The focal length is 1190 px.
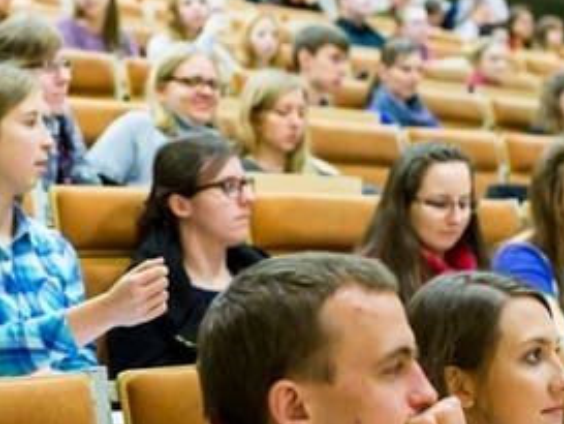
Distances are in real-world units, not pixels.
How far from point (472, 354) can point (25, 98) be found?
0.98 m

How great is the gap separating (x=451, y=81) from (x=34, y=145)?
4.61 m

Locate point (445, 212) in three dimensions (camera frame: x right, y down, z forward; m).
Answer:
(0.33, 0.00, 2.41)

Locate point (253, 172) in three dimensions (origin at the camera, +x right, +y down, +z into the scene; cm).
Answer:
(-8, -10, 305)

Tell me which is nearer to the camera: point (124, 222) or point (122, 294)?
point (122, 294)

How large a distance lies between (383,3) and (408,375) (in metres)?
9.22

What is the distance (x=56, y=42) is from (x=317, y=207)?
0.70 meters

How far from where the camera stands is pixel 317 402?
100 centimetres

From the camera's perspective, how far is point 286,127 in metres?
3.18

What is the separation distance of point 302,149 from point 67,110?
678 millimetres

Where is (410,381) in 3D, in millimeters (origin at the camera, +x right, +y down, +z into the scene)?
(111, 148, 1030)

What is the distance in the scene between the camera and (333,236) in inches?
106

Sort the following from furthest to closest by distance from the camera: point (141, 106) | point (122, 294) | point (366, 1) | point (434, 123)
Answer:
point (366, 1)
point (434, 123)
point (141, 106)
point (122, 294)

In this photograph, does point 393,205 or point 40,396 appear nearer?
point 40,396

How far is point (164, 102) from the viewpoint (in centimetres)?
322

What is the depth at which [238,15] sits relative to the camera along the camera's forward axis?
6.83 m

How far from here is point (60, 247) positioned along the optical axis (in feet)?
6.87

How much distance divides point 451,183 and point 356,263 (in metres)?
1.38

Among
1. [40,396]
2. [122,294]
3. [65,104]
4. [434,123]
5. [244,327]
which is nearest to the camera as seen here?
[244,327]

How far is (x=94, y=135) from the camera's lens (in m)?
3.44

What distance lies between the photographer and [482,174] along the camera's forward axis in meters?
4.30

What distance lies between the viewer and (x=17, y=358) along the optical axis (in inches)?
69.3

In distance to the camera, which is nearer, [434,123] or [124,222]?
[124,222]
